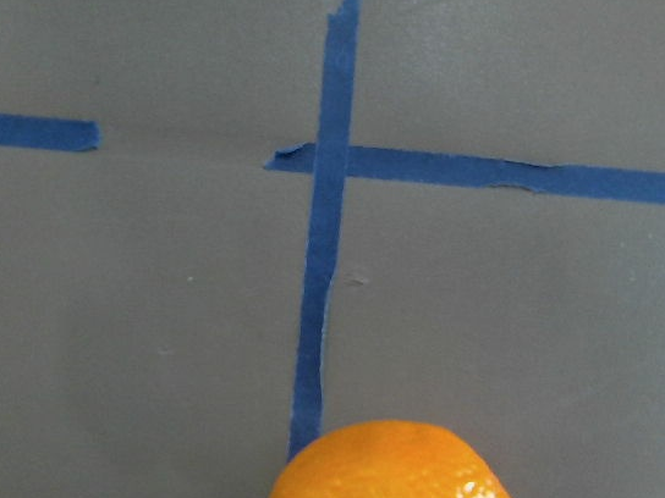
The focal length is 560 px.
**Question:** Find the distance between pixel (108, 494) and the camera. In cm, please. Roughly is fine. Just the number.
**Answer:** 18

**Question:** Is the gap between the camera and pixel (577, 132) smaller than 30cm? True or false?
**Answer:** True.

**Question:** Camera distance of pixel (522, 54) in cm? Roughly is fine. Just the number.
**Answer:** 18

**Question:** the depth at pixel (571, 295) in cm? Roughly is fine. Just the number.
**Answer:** 18

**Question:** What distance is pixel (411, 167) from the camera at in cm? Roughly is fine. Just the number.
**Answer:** 18

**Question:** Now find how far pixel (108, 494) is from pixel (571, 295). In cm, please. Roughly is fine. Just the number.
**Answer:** 16

